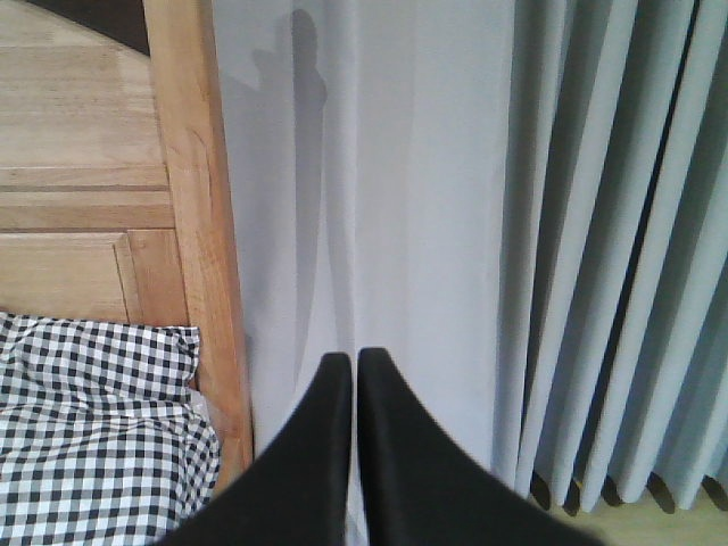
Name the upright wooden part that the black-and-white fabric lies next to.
the wooden post
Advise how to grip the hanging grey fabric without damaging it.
pinch a fold gently, don't yank
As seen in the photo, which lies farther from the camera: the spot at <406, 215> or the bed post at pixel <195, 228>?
The spot at <406, 215>
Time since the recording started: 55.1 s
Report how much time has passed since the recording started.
55.1 s
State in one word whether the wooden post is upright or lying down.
upright
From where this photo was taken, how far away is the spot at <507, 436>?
1110 mm
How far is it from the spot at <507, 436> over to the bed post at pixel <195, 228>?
748 mm
